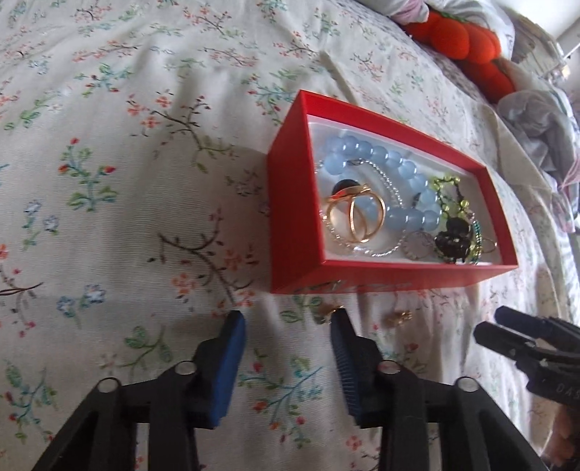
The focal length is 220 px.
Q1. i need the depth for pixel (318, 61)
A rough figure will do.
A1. 10 inches

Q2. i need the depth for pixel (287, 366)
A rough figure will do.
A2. 5 inches

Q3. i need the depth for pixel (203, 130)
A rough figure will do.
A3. 6 inches

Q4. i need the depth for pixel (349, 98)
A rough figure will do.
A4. 9 inches

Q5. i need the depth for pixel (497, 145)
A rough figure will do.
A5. 16 inches

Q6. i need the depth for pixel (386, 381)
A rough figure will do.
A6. 3 inches

